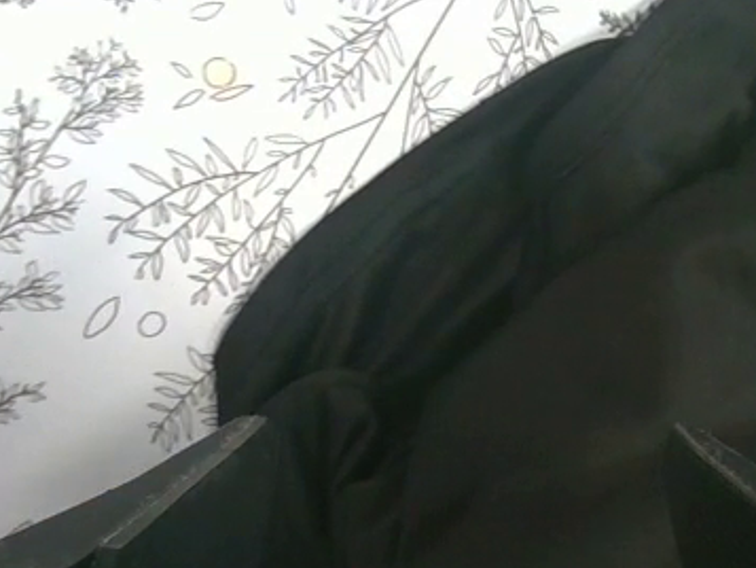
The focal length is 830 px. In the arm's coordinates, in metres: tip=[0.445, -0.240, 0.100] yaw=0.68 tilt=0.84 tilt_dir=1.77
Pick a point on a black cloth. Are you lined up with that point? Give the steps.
Black cloth: pixel (748, 221)
Spot straight below the gripper: (346, 376)
Offset right in the image ≈ 0.091 m
Offset up in the image ≈ 0.038 m
Image right, in the arm's axes = (cos(yaw), sin(yaw)) = (cos(0.68), sin(0.68)) = (0.778, 0.629)
Image up, in the arm's axes = (-sin(yaw), cos(yaw)) = (-0.629, 0.778)
Move = offset right × image right + offset up × image up = 0.091 × (0.778, 0.629) + 0.038 × (-0.629, 0.778) = (0.047, 0.087) m
New position = tip + move = (0.445, -0.240) + (0.047, 0.087) = (0.492, -0.153) m
Length of the move = √(0.047² + 0.087²) = 0.099 m
Lined up (within 0.02 m)? 0.099 ≥ 0.02, so no
